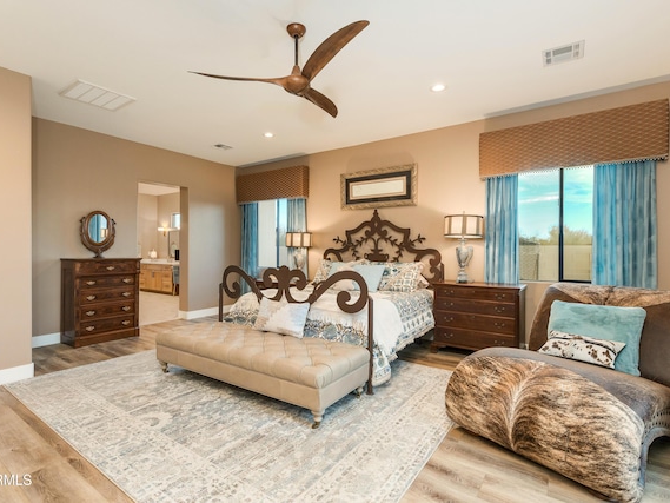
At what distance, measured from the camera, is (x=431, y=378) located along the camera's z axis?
3567 mm

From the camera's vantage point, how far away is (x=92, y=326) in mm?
4599

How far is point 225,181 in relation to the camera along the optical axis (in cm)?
711

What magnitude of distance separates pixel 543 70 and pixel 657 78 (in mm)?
1278

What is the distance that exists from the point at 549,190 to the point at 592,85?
1187mm

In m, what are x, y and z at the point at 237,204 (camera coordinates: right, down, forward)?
(-2.10, -1.01, 7.32)

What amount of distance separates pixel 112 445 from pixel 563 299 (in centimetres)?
362

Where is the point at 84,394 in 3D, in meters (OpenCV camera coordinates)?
(-2.25, 1.28, 3.03)

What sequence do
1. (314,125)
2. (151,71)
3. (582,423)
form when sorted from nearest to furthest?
1. (582,423)
2. (151,71)
3. (314,125)

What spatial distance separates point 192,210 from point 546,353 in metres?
5.96

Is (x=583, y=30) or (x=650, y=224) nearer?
(x=583, y=30)

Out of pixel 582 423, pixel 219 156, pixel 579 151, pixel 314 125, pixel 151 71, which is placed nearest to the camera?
pixel 582 423

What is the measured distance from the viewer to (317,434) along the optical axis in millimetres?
2449

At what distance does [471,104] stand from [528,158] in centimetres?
95

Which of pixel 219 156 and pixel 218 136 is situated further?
pixel 219 156

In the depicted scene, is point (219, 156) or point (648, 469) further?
point (219, 156)

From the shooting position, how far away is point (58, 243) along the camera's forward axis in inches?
186

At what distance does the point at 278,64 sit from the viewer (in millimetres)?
3229

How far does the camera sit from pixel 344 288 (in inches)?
181

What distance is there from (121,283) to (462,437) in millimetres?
4751

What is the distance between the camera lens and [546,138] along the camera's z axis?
4.16 meters

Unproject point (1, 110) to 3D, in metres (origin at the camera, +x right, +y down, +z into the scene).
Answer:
(-3.23, -1.37, 3.24)

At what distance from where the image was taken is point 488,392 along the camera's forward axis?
7.64ft
